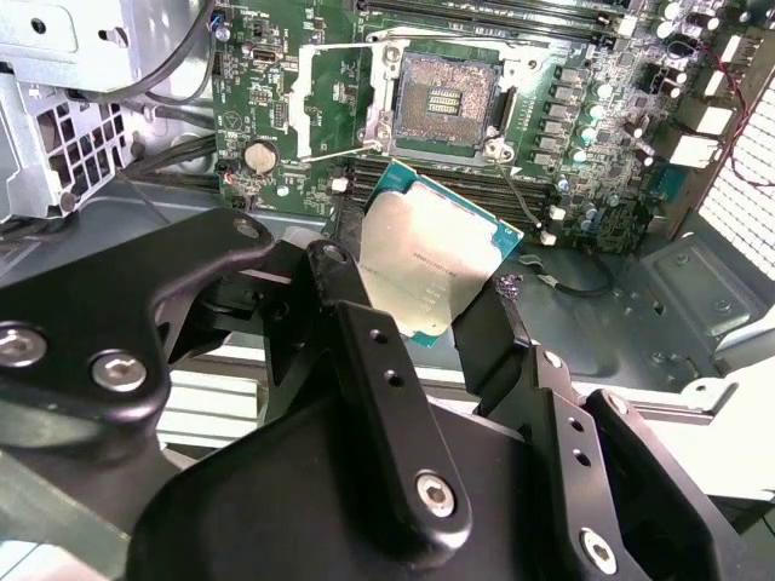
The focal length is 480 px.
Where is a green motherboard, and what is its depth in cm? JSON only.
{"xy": [579, 102], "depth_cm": 29.3}
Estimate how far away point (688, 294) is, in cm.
26.5
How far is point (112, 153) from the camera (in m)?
0.30
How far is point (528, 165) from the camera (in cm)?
31.7
